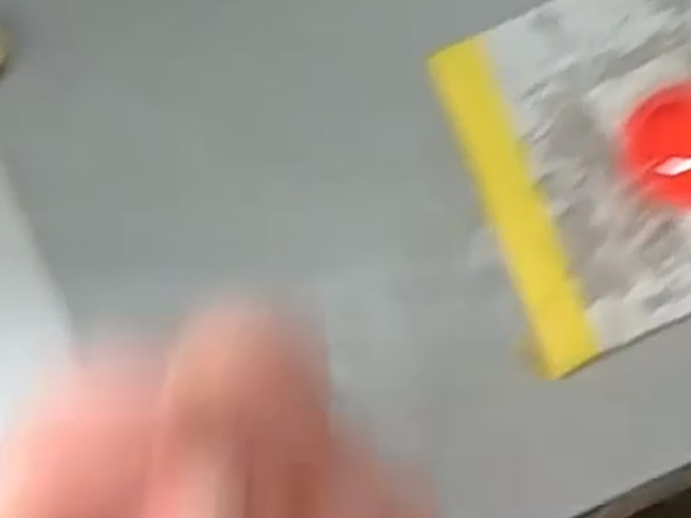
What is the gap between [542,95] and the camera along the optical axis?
0.808 ft

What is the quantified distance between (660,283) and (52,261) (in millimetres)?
167

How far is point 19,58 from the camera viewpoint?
0.295m

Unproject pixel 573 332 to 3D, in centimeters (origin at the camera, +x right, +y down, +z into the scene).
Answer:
(5.9, 1.9, 23.8)

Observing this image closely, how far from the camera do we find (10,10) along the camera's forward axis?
0.295 metres

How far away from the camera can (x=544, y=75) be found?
0.810 feet

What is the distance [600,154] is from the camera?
23.8cm

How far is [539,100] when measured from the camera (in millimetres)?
246

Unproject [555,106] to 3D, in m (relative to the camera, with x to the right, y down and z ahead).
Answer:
(0.056, -0.040, 0.245)

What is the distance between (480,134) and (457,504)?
0.321 ft

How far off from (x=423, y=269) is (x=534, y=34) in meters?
0.072

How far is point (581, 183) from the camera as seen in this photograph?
0.239 meters

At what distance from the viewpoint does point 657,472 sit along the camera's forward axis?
0.233m

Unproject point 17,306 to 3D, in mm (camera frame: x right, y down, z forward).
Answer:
(-85, 14, 285)

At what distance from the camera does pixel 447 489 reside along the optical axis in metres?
0.250
